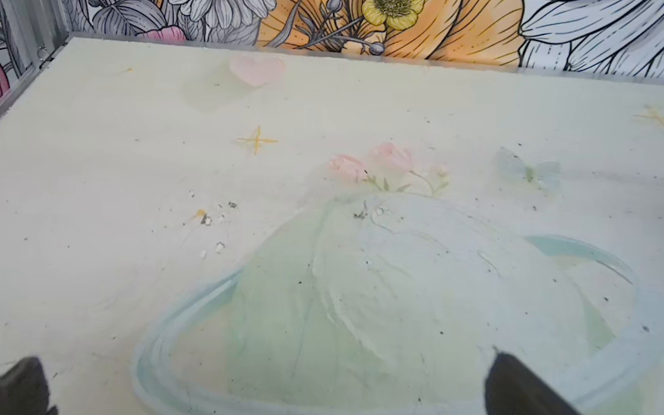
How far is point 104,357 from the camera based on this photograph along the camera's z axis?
0.213 meters

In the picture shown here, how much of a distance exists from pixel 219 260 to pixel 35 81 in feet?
0.787

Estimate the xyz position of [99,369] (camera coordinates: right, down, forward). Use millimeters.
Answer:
(-109, 70, 209)

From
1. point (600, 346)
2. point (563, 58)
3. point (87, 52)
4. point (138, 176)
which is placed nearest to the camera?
point (600, 346)

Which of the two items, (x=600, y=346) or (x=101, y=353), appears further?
(x=600, y=346)

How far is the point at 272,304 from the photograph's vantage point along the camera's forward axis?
24.3 cm

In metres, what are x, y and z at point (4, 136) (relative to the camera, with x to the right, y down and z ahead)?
(-0.239, -0.047, 0.294)

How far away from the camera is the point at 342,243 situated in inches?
10.81

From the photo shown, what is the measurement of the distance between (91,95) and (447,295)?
29.6 cm

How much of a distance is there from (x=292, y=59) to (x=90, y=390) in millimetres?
295

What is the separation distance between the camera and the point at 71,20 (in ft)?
1.390

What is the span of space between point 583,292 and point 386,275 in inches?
4.21

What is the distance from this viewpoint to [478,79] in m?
0.411

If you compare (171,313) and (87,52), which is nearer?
(171,313)

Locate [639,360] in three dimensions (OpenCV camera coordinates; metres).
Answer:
(0.146, 0.066, 0.254)

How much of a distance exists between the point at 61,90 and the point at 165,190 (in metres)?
0.150

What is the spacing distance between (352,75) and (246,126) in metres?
0.116

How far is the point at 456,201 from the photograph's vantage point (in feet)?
1.011

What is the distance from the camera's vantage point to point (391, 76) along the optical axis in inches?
15.71

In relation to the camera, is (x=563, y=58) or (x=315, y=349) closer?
(x=315, y=349)

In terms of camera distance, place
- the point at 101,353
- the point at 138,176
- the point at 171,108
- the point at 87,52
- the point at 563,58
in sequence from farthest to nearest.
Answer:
1. the point at 563,58
2. the point at 87,52
3. the point at 171,108
4. the point at 138,176
5. the point at 101,353

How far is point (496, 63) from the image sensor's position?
0.465 meters

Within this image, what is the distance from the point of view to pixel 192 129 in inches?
12.76
